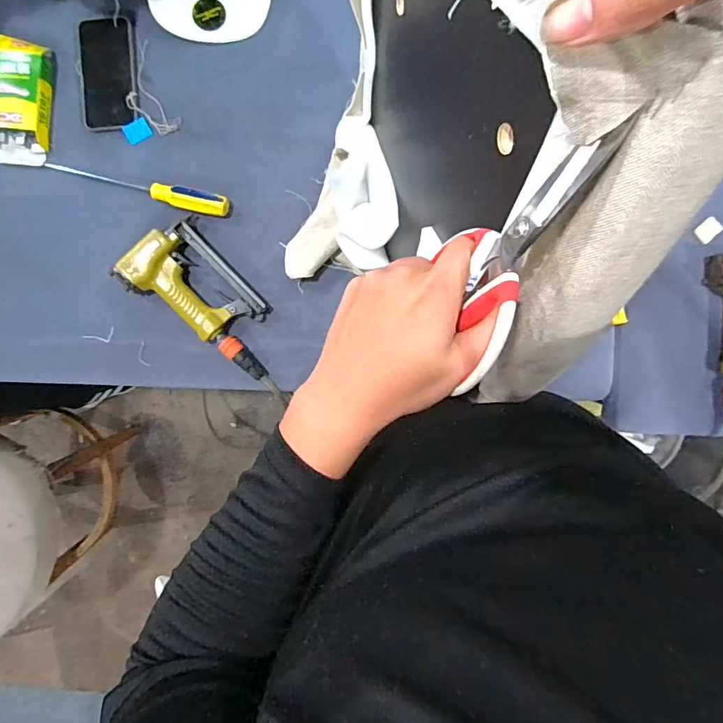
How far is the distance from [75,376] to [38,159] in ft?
1.074

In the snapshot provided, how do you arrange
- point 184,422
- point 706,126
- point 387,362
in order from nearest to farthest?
point 706,126
point 387,362
point 184,422

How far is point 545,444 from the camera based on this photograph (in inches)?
15.14

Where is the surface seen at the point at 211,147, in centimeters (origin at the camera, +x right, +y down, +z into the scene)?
(-22.4, -31.9, 67.1)

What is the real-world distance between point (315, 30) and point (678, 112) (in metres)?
0.626

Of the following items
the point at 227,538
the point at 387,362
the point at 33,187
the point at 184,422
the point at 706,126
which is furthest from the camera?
the point at 184,422

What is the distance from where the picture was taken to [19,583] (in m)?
0.925

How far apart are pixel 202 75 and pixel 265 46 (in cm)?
10.4

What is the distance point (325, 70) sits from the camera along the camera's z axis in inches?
26.26

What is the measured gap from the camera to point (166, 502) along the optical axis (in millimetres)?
1580

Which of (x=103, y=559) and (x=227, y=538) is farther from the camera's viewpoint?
(x=103, y=559)

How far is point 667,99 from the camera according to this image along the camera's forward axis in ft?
0.663

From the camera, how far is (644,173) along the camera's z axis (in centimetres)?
22.2

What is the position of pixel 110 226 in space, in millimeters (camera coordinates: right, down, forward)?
(-372, -200, 665)

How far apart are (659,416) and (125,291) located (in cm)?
79.8

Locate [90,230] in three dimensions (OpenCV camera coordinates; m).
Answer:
(-0.403, -0.194, 0.664)

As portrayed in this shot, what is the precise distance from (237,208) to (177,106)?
0.586ft

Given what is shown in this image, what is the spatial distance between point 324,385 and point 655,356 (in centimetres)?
60.3

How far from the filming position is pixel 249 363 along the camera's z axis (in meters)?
0.695

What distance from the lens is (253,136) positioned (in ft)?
2.228

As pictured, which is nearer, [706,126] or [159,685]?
[706,126]

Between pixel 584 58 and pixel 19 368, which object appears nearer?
pixel 584 58

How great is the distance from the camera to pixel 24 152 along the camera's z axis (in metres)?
0.645
